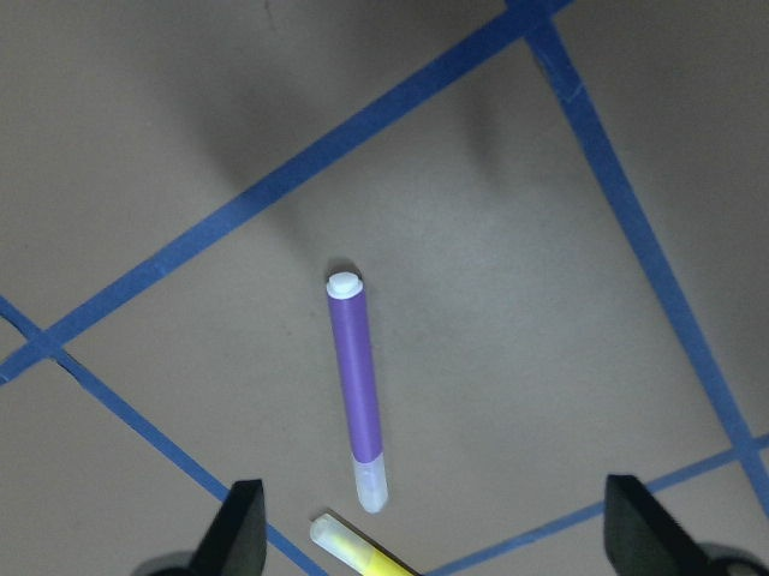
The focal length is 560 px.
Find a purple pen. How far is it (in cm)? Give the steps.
Position in the image: (345, 287)
Endpoints: (342, 394), (375, 390)
Apparent span = √((375 - 342)² + (394 - 390)²) = 33 px
Actual span ≈ 1.4 cm
Depth = focal length · actual span / apparent span = 560 · 1.4 / 33 = 23.8 cm
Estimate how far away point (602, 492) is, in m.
0.298
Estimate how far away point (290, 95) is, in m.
0.197
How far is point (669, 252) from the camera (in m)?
0.227
